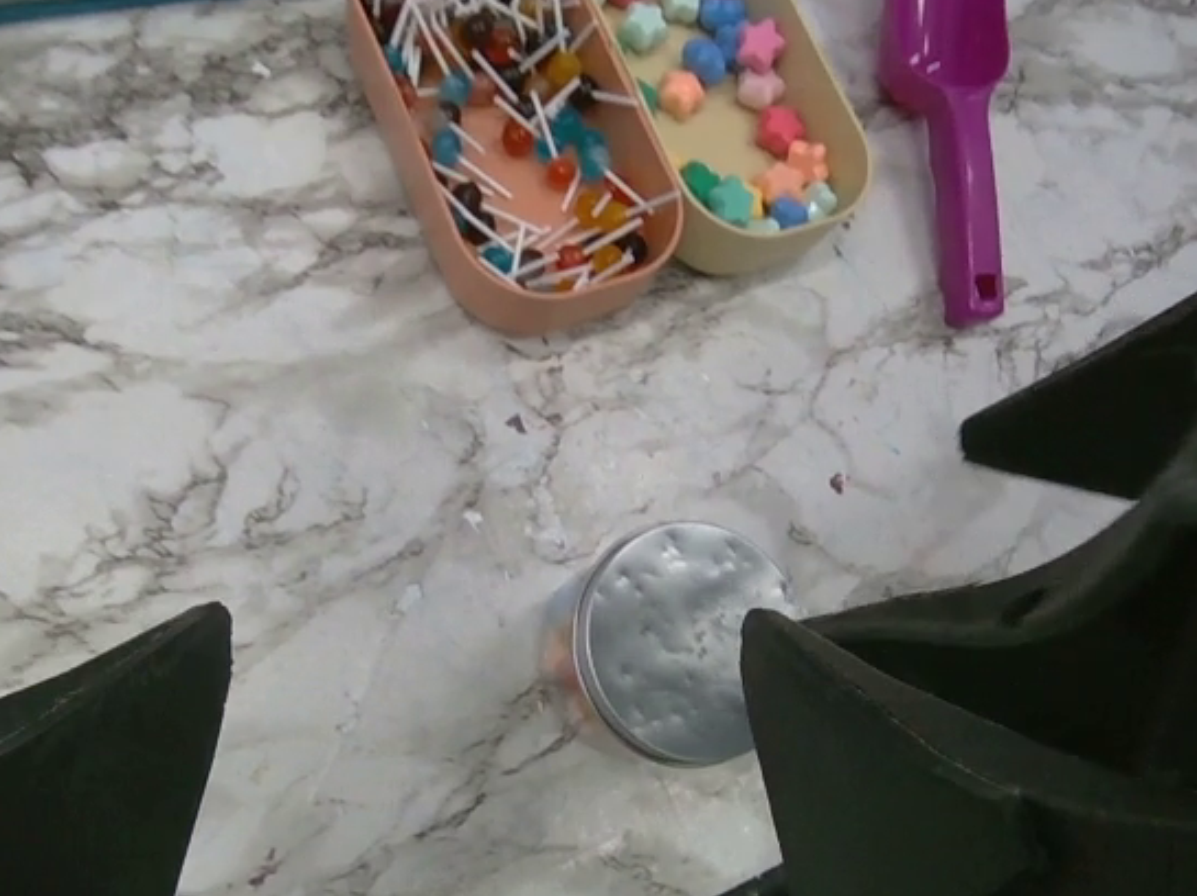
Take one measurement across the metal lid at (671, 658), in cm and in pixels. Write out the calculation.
Real span ≈ 8.2 cm
Edges: (642, 749), (714, 526)
Span in pixels = √((714 − 642)² + (749 − 526)²) = 234 px
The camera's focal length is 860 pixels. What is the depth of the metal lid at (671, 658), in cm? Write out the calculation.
Depth = focal length × real span ÷ span in pixels = 860 × 8.2 ÷ 234 = 30.1 cm
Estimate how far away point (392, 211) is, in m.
0.38
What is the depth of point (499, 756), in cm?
33.6
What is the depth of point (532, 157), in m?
0.39
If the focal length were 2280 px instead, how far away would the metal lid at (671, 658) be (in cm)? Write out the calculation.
Depth = focal length × real span ÷ span in pixels = 2280 × 8.2 ÷ 234 = 79.9 cm
